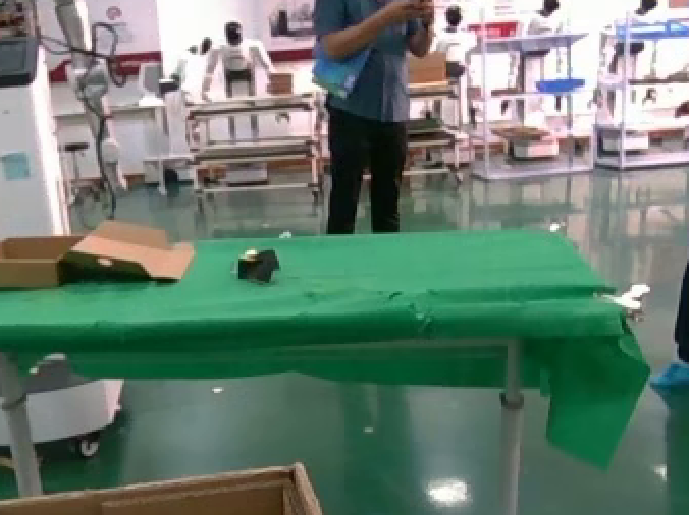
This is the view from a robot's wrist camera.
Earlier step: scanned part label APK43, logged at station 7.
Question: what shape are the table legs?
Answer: The table legs are round, like straight tubes.

Question: Estimate the distance that separates the surface at (641, 420) and the surface at (575, 265).
Answer: 4.0ft.

Question: Depth order question: does the surface at (447, 338) come after the surface at (58, 432) going away from the camera? Return a boolean.
Answer: False

Question: how far is it the green-draped table at (268, 306) to the surface at (447, 338)
Answer: 0.9ft.

Question: How far off is the green-draped table at (268, 306) from whoever took this picture?
Answer: 4.0ft.

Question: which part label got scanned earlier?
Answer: The scanned part label was APK43.

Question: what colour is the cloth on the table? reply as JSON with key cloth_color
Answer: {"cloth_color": "green"}

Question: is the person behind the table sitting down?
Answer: No, they're standing.

